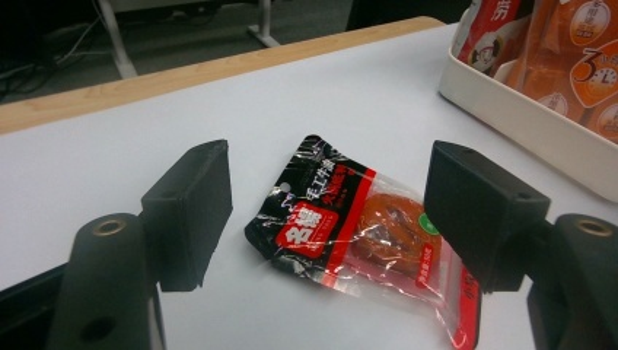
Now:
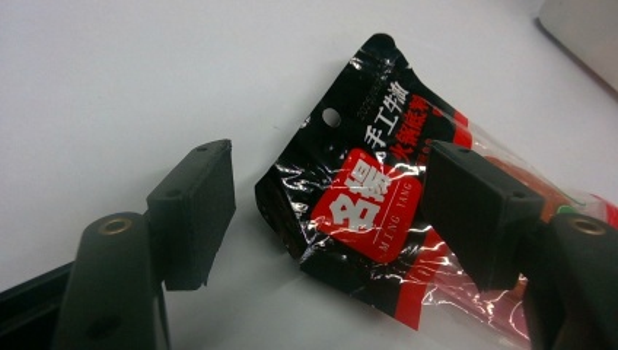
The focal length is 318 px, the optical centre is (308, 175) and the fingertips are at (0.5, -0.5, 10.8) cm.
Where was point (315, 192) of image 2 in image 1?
[278, 228]
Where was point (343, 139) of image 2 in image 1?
[293, 197]
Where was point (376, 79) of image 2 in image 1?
[312, 160]
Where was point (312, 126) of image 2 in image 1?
[275, 193]
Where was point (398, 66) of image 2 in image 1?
[326, 150]
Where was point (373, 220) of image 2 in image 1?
[308, 238]
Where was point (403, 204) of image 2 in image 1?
[326, 227]
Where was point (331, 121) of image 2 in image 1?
[285, 189]
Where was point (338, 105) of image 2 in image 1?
[289, 179]
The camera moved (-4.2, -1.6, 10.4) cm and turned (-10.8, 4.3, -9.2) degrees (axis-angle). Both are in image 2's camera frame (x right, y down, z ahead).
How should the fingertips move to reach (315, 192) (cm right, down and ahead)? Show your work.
Match in image 1: (278, 228)
Lens distortion: small
Corrected for the turn = (278, 228) rotated by (10.8, -4.3, 9.2) degrees = (251, 161)
Disparity in x = 251 − 315 = -64 px
Pixels from centre = 251 − 308 = -57 px
Depth = (focal length × move right − pixels from centre × move ahead) ÷ disparity = (318 × (-4.2) − (-57) × 10.4) ÷ (-64) = (-1335.6 − (-592.8)) ÷ (-64) = -742.8 ÷ (-64) = 11.6 cm
Right of the camera = (x − centre x) × depth ÷ focal length = (315 − 308) × 11.6 ÷ 318 = 0.3 cm
Down from the camera = (y − centre y) × depth ÷ focal length = (192 − 175) × 11.6 ÷ 318 = 0.6 cm
Offset = (right, down, depth) − fingertips = (0.3, 0.6, 11.6) − (0.5, -0.5, 10.8) = (-0.2, 1.1, 0.8) cm
Between the fingers? maybe
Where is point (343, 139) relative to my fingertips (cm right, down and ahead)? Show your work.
Match in image 1: (293, 197)
Lens distortion: small
Corrected for the turn = (293, 197) rotated by (10.8, -4.3, 9.2) degrees = (270, 132)
Disparity in x = 270 − 343 = -73 px
Pixels from centre = 270 − 308 = -38 px
Depth = (focal length × move right − pixels from centre × move ahead) ÷ disparity = (318 × (-4.2) − (-38) × 10.4) ÷ (-73) = (-1335.6 − (-395.2)) ÷ (-73) = -940.4 ÷ (-73) = 12.9 cm
Right of the camera = (x − centre x) × depth ÷ focal length = (343 − 308) × 12.9 ÷ 318 = 1.4 cm
Down from the camera = (y − centre y) × depth ÷ focal length = (139 − 175) × 12.9 ÷ 318 = -1.5 cm
Offset = (right, down, depth) − fingertips = (1.4, -1.5, 12.9) − (0.5, -0.5, 10.8) = (0.9, -1.0, 2.1) cm
Between the fingers? no
